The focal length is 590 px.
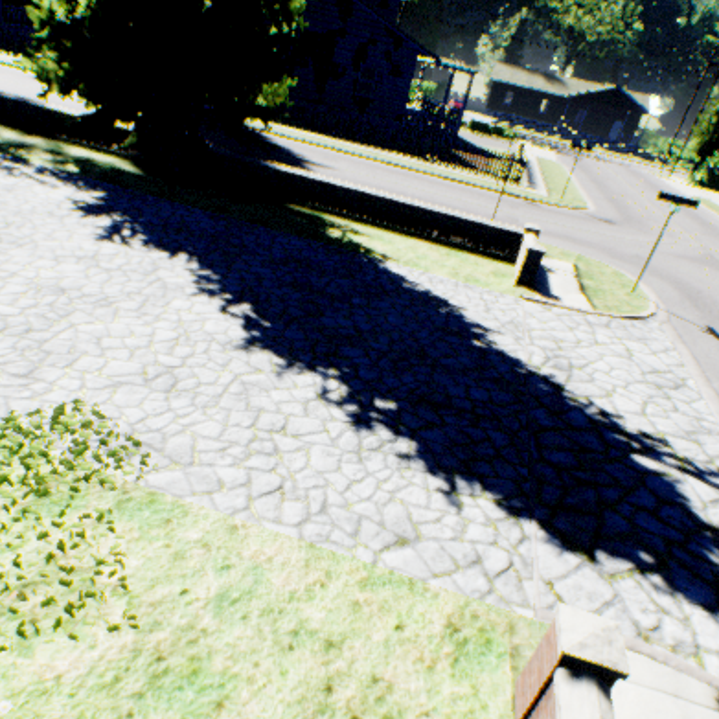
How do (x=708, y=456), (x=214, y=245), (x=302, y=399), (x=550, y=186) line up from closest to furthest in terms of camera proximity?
(x=302, y=399) < (x=708, y=456) < (x=214, y=245) < (x=550, y=186)

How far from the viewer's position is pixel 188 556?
4973 mm

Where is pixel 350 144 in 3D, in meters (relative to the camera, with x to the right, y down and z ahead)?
(-0.55, -10.60, 31.48)

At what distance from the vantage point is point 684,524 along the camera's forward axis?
7.07 metres

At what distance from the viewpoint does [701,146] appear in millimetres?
56868

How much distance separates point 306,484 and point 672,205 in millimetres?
13763

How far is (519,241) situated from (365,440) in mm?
11452

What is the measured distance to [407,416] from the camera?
26.6 ft

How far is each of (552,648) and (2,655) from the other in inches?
153

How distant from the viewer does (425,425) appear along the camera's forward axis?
798cm

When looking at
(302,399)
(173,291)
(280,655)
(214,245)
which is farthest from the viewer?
(214,245)

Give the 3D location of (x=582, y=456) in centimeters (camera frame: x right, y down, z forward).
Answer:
(303, 137, 809)

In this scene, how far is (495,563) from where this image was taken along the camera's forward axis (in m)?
5.79

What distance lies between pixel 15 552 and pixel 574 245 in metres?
20.1

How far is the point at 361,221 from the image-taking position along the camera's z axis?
689 inches

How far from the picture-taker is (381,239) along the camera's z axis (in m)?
16.3

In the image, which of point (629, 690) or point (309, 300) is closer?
point (629, 690)

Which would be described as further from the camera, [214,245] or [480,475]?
[214,245]

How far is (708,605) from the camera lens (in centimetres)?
585

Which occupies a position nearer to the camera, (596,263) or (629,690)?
(629,690)

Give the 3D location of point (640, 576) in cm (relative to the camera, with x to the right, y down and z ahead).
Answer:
(292, 228, 602)

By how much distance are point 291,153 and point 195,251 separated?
14755 millimetres

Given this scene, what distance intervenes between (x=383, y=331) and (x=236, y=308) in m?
2.59
